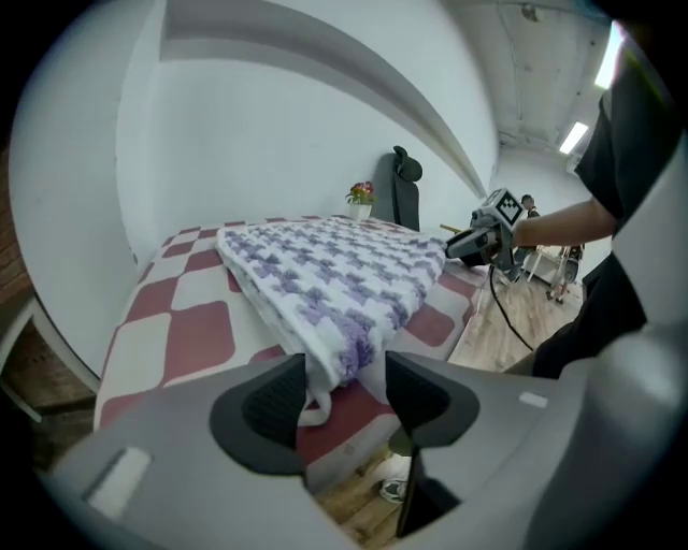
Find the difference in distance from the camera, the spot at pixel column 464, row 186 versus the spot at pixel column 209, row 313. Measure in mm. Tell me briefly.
1747 mm.
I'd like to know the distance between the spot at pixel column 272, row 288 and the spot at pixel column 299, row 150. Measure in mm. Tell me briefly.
634 mm or so.
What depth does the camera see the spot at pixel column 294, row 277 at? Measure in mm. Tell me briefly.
139 mm.
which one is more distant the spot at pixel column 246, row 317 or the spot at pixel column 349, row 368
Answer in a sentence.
The spot at pixel column 246, row 317 is further.
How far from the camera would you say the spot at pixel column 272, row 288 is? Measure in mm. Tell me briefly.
Somewhere near 126 mm.
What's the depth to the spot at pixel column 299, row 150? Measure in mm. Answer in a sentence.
It's roughly 518 mm from the lens.
